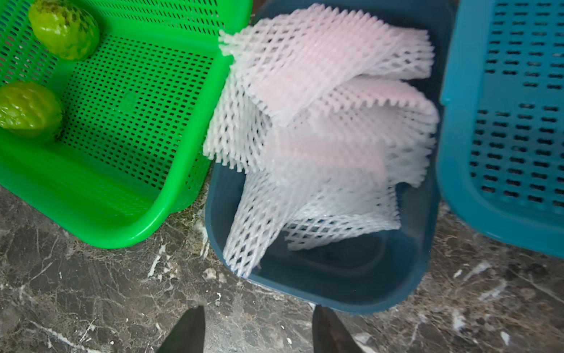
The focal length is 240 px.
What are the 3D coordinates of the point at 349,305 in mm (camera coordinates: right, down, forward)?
(44, 80, 167)

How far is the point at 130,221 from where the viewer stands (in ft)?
0.633

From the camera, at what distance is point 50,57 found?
0.331 m

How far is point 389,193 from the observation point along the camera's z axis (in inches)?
7.57

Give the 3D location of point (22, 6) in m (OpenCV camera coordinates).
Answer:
(-0.352, -0.215, 0.294)

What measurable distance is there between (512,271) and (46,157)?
1.665 ft

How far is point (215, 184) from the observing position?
201 mm

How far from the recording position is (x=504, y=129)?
0.232 m

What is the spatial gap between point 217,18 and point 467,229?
1.017ft

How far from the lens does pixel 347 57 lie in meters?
0.168

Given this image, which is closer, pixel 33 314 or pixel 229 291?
pixel 229 291

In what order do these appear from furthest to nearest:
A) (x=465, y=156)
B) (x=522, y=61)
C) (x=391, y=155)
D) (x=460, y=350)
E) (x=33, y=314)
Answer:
(x=33, y=314) → (x=522, y=61) → (x=460, y=350) → (x=391, y=155) → (x=465, y=156)

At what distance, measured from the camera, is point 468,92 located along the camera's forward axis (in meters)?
0.143

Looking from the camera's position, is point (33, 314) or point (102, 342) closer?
point (102, 342)

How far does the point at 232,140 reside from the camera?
17.1 cm

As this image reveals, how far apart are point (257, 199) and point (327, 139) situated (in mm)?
70

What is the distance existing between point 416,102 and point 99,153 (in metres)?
0.360

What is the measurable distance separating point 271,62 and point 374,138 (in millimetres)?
86

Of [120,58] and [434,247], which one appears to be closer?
[434,247]

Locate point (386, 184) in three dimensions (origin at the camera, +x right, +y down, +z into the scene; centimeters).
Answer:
(7.1, 0.5, 17.9)

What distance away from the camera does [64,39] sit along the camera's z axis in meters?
0.294

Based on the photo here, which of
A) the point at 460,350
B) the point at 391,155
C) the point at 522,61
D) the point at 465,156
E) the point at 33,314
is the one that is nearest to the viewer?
the point at 465,156

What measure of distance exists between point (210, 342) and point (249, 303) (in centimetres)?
5.7
